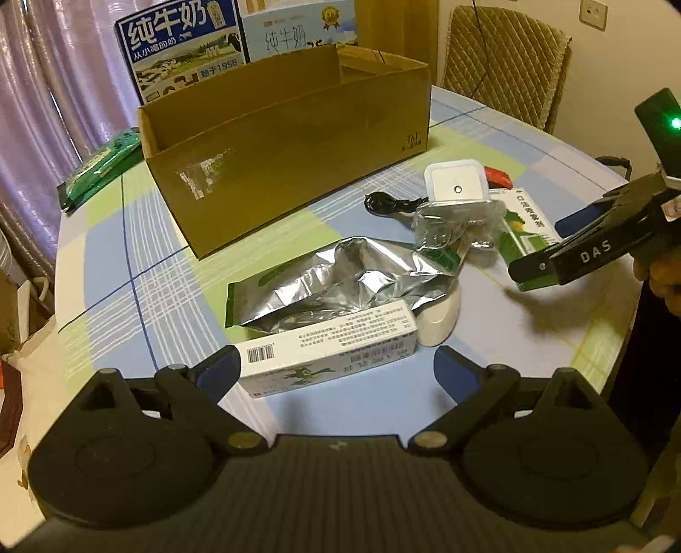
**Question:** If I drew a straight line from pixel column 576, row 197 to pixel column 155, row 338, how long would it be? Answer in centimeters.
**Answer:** approximately 52.7 cm

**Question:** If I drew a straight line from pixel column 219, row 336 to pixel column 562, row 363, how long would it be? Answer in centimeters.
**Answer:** approximately 29.2 cm

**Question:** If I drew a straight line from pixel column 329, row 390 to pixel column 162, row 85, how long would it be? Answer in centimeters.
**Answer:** approximately 55.8 cm

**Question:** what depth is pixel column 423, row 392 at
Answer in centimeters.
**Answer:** approximately 21.0 cm

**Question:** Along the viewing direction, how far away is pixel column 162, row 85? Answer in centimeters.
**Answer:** approximately 42.7 cm

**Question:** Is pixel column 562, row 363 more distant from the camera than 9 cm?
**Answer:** yes

